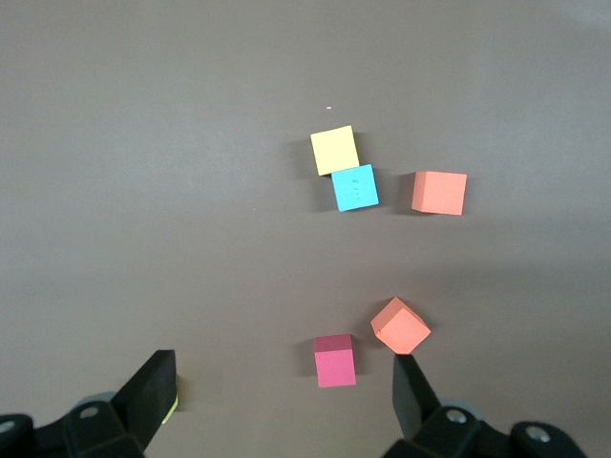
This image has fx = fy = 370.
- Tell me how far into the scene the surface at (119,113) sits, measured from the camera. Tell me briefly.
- It's roughly 60.6 centimeters from the lens.
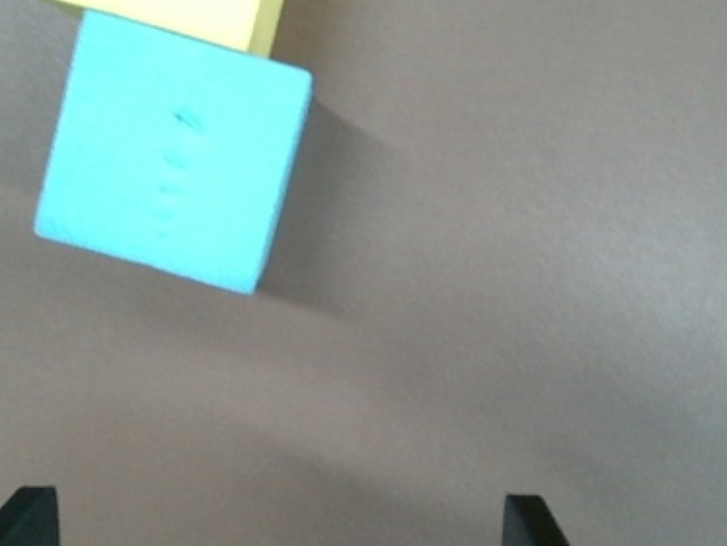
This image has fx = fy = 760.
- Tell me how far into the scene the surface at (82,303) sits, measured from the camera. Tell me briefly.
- It's roughly 25.4 centimeters from the lens.
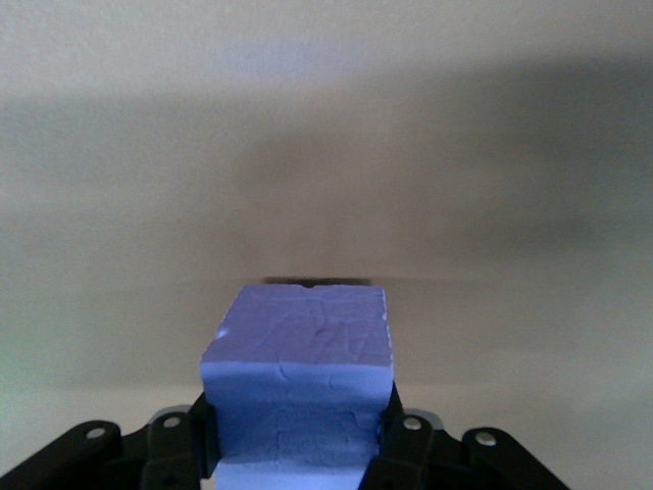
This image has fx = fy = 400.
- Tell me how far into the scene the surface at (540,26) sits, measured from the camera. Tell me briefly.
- It's roughly 12.8 centimeters from the lens.
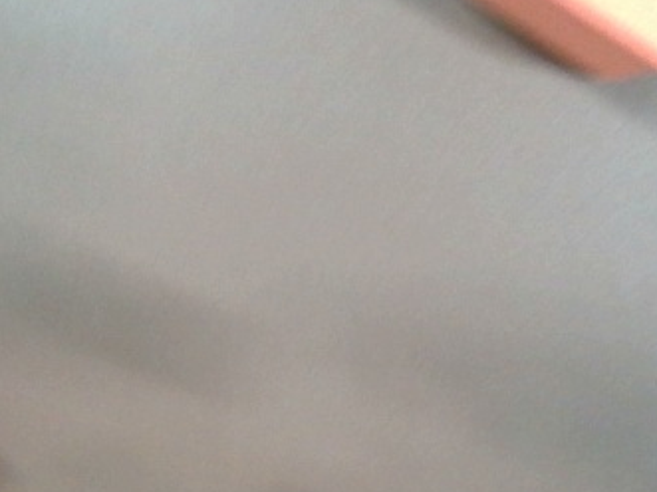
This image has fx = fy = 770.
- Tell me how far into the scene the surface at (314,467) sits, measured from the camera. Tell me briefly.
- It's roughly 28.5 centimeters from the lens.
